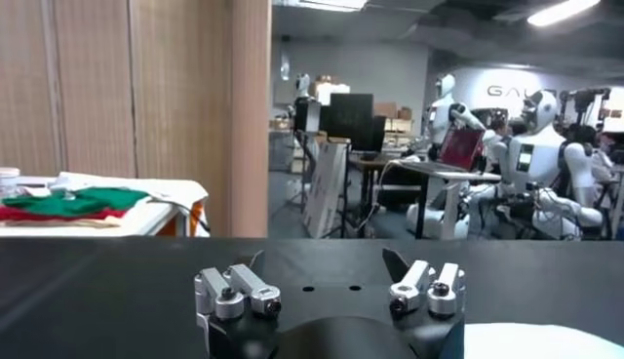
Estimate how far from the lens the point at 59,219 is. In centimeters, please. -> 64.0 centimeters, roughly.
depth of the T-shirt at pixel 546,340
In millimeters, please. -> 332 millimeters, roughly.
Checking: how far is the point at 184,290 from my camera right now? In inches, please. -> 17.2 inches, roughly.
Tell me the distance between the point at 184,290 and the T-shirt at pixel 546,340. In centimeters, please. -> Somewhere around 43.4 centimeters.
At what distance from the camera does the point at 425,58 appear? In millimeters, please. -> Roughly 6063 millimeters.
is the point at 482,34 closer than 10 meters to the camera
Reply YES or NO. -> YES
